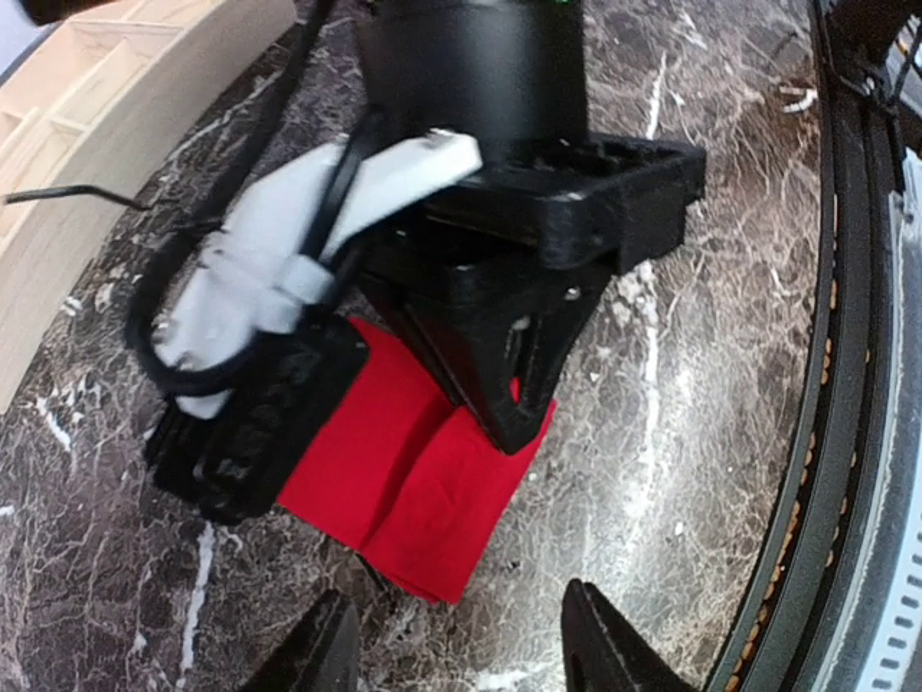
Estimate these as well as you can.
How close are the fingertips to the wooden tray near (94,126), distance-wise? Measure in metres. Tell me briefly. The gap is 0.257 meters.
